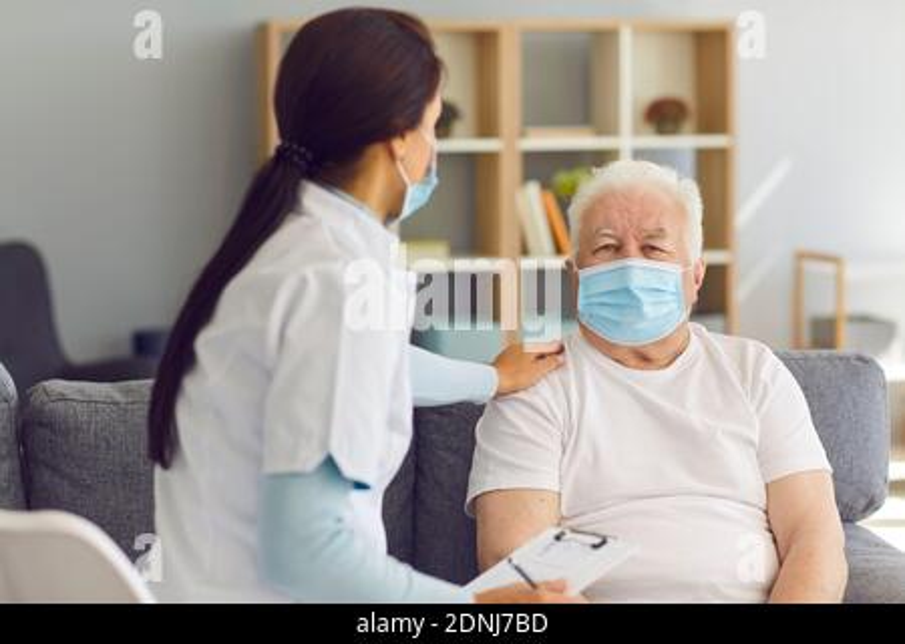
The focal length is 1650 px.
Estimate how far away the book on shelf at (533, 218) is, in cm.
485.7
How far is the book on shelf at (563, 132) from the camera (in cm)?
493.4
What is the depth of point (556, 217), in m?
4.855
